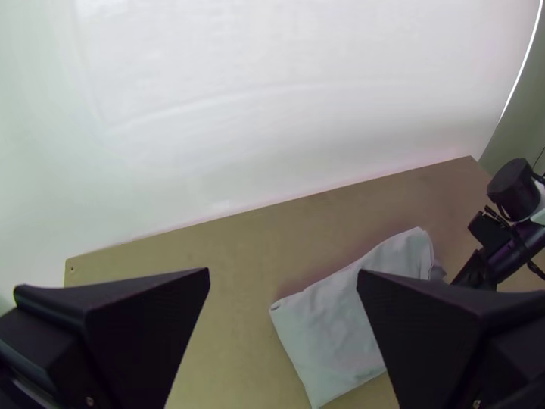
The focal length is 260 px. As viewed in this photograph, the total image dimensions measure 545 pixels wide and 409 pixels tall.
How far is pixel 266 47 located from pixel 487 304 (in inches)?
15.26

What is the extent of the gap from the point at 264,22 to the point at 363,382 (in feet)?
1.815

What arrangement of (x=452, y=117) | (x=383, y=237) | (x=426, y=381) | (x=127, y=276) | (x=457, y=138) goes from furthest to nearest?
1. (x=457, y=138)
2. (x=452, y=117)
3. (x=383, y=237)
4. (x=127, y=276)
5. (x=426, y=381)

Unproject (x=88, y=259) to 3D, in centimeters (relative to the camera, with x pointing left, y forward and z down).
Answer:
(39.6, 45.3, 11.6)

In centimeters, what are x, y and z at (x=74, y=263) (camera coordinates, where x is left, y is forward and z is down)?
(43.7, 44.3, 12.6)

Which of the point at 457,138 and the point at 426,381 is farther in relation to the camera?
the point at 457,138

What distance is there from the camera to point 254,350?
1.191ft

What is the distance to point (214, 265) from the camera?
459 millimetres

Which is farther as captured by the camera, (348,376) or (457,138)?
(457,138)

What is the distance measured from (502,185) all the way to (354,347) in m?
0.300

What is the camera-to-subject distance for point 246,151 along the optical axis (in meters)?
0.462

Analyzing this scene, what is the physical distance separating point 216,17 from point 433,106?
1.794ft

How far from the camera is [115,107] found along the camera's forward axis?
1.016ft

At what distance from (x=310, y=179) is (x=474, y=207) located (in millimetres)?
465

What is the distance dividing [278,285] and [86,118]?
0.413 meters

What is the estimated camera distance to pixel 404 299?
67 millimetres

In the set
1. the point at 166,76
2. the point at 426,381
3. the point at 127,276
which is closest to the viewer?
the point at 426,381

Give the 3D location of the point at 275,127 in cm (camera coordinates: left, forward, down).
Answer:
(-0.4, 44.7, -13.5)

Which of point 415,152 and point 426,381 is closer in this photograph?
point 426,381

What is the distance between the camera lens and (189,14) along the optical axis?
0.841 feet

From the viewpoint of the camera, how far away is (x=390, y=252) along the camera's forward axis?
41.2 centimetres

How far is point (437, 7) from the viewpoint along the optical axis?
1.068ft

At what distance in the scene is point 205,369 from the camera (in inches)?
13.34
